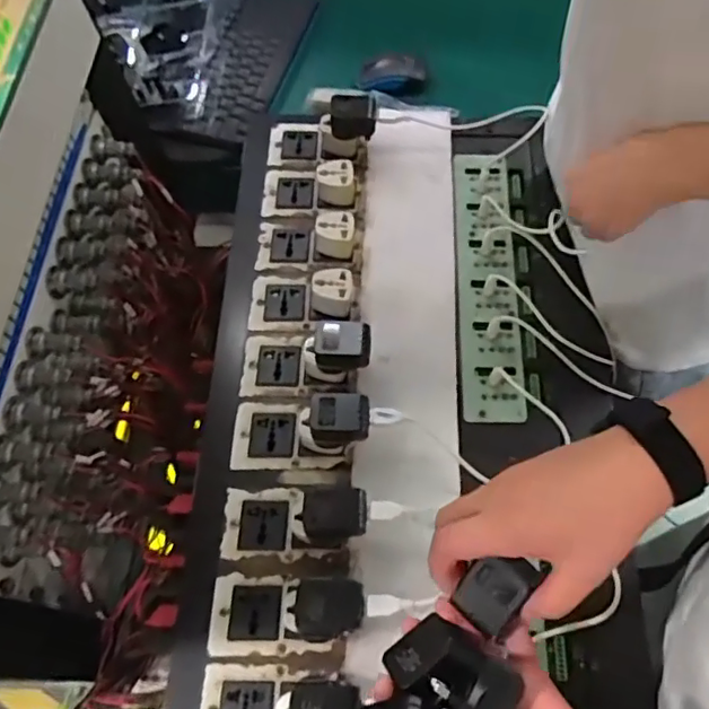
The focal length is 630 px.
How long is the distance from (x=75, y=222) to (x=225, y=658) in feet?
1.420

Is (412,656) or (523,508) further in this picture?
(412,656)

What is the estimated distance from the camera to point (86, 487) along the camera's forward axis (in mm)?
616

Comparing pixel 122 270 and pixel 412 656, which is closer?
pixel 412 656

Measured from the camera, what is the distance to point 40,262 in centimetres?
59.3

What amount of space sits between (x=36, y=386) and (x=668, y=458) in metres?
0.513

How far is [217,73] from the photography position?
855 millimetres

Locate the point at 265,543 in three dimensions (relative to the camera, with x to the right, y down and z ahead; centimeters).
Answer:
(-7.5, 16.1, 54.0)

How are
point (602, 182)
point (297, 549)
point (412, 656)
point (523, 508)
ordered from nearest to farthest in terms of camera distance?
1. point (523, 508)
2. point (412, 656)
3. point (602, 182)
4. point (297, 549)

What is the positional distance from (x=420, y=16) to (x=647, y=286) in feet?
1.975

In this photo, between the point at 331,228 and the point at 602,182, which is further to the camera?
the point at 331,228

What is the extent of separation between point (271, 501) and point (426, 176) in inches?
15.33

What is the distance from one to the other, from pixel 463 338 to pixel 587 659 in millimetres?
308

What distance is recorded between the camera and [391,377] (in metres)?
0.592

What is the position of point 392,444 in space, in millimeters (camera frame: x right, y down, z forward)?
(35, 82, 570)

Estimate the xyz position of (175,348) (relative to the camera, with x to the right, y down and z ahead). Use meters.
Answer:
(-0.193, -0.006, 0.706)

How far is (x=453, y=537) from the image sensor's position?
35.4 centimetres

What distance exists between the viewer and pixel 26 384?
574 millimetres

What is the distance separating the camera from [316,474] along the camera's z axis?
0.565 m

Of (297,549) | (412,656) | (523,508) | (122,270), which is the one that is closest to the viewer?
(523,508)

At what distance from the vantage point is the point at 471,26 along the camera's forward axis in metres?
0.916

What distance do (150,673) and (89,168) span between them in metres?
0.522

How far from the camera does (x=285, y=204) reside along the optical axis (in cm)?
70.4
